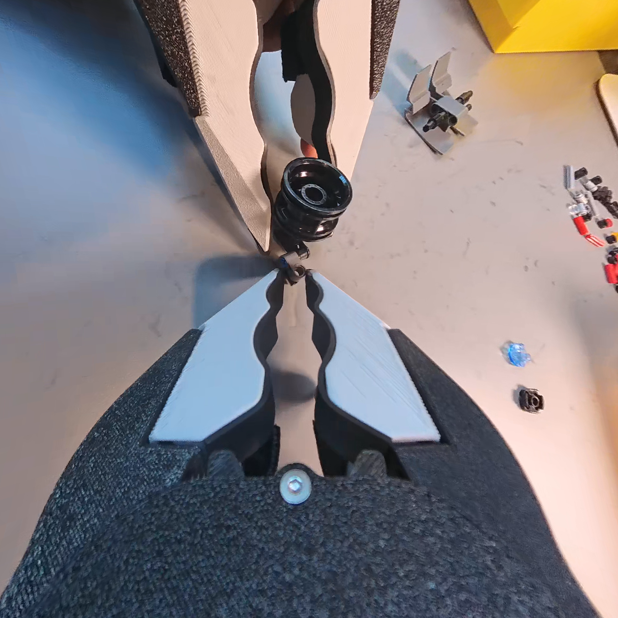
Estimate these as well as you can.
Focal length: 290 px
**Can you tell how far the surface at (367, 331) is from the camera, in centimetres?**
about 9.5 cm

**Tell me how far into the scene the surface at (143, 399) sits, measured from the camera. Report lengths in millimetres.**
about 71 mm

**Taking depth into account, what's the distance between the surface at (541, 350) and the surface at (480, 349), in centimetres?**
about 5.5 cm

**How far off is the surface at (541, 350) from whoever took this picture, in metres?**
about 0.211 m

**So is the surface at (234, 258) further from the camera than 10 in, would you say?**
no

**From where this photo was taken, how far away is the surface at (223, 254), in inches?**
about 5.9 in

